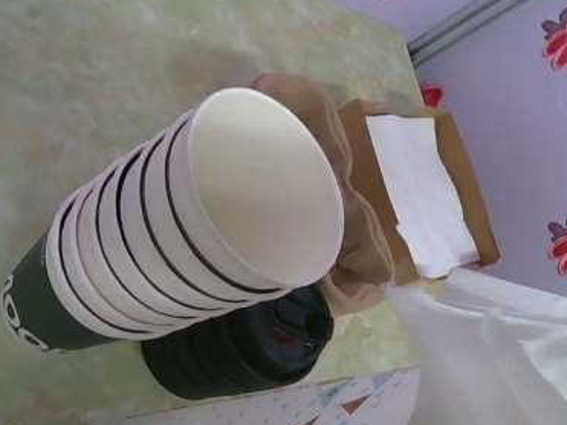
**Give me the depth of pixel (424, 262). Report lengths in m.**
Roughly 0.666 m

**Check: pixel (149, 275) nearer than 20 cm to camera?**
No

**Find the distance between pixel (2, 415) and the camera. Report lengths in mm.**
Roughly 344 mm

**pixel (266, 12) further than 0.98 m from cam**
No

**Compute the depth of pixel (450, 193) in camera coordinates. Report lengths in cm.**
Roughly 76.7 cm

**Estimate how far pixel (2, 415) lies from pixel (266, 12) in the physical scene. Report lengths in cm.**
Roughly 49.8 cm

